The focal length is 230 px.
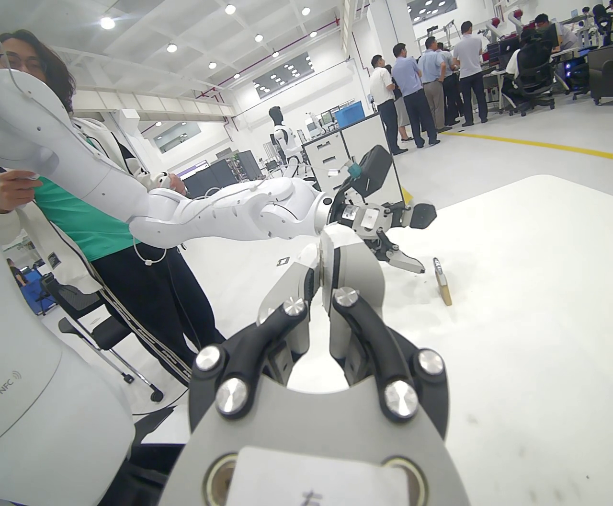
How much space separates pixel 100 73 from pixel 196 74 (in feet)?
6.90

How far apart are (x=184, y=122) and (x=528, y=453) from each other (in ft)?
23.09

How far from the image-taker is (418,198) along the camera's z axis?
227.3 cm

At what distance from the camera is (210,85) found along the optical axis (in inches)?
213.71

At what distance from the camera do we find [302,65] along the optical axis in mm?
5560

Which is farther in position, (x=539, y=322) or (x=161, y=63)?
(x=161, y=63)

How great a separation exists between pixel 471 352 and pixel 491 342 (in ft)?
0.08

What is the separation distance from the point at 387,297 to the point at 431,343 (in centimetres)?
10.8

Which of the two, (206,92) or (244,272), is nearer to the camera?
(244,272)

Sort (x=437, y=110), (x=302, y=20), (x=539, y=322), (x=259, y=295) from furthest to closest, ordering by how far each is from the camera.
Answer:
(x=302, y=20) > (x=437, y=110) > (x=259, y=295) > (x=539, y=322)

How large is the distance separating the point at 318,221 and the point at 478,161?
2.95 meters

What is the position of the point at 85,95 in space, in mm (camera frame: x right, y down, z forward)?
(-3859, -2505, 3516)

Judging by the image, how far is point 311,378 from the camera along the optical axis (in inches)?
12.03

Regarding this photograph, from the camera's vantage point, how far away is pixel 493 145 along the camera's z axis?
2755 millimetres

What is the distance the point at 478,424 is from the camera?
188 mm

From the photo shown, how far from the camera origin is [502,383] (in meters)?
0.21

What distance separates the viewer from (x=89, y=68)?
134.33 inches

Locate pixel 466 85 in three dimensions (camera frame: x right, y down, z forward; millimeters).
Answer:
(2719, -2674, 3740)

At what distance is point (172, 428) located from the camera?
66.0 cm

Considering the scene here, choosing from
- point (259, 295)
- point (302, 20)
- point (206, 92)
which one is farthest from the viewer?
point (206, 92)

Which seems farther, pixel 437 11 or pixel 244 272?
pixel 437 11

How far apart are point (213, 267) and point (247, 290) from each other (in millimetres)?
1059

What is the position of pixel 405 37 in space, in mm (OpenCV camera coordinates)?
(1958, -4098, 4346)
